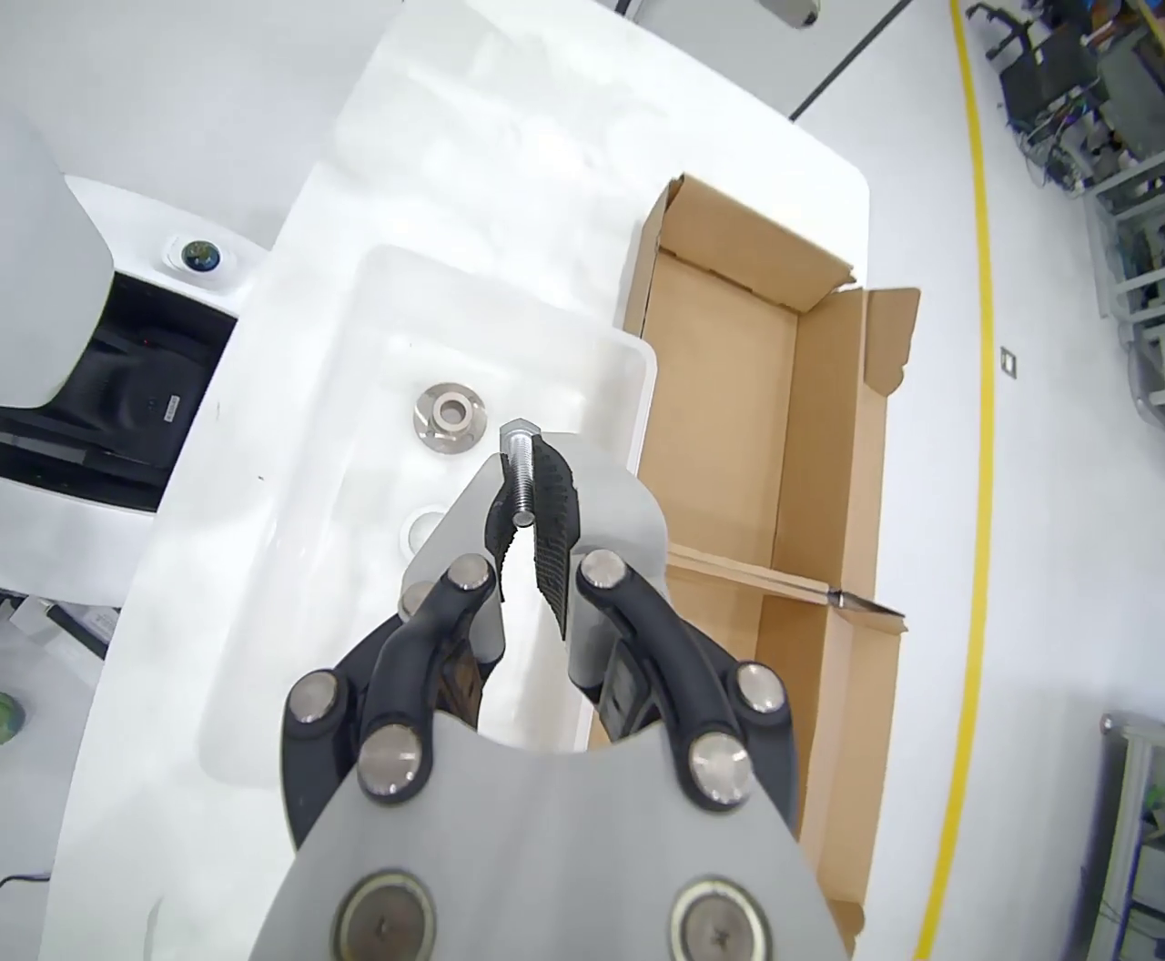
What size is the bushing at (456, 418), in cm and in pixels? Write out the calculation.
Physical size ≈ 5.5 cm
Edges: (412, 418), (486, 418)
Apparent size = 486 − 412 = 74 px
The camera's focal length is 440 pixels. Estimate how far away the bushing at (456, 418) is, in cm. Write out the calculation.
Depth = focal length × physical size / apparent size = 440 × 5.5 / 74 = 32.7 cm
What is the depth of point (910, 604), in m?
1.407
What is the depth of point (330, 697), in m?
0.070
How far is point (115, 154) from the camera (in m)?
0.894
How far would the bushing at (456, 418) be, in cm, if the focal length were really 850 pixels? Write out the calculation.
Depth = focal length × physical size / apparent size = 850 × 5.5 / 74 = 63.2 cm
